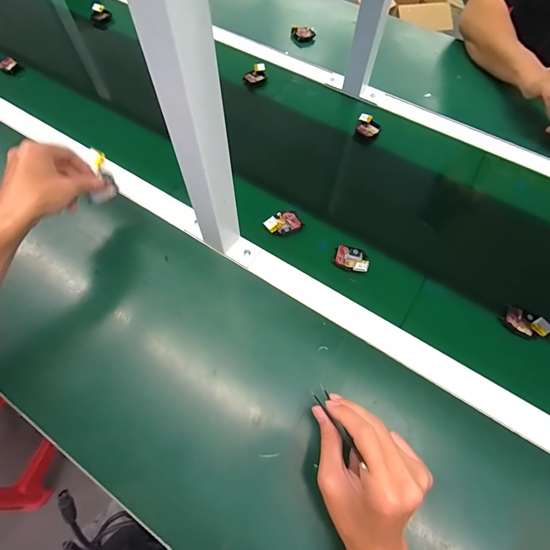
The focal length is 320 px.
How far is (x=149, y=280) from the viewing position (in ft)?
1.480

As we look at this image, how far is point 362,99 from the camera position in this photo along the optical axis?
2.109 feet

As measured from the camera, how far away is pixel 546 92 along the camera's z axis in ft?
1.803

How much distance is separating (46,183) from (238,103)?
44.6cm

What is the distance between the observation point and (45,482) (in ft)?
2.869

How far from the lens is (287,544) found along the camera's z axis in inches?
12.81

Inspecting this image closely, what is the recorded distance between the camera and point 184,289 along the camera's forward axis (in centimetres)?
43.7

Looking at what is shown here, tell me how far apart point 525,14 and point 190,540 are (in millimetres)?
1112

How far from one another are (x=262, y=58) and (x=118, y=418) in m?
0.687

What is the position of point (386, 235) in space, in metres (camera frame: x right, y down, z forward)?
(0.407, -0.145, 1.174)

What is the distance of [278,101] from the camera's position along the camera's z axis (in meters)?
0.684

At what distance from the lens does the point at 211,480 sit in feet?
1.144

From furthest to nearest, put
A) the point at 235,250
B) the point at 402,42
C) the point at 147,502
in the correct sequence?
the point at 402,42
the point at 235,250
the point at 147,502

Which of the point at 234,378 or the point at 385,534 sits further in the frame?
the point at 234,378

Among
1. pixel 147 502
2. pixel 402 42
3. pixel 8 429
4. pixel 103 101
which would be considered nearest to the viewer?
pixel 147 502

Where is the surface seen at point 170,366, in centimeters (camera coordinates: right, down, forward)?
(-12.8, 11.2, 39.5)

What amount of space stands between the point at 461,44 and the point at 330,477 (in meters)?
0.921

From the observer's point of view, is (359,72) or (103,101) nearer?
(359,72)

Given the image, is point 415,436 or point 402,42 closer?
point 415,436

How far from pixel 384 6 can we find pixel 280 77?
223 mm

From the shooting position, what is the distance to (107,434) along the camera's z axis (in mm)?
359

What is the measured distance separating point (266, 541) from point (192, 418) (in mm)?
144

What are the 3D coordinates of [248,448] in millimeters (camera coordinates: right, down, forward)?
(-30, 196, 361)
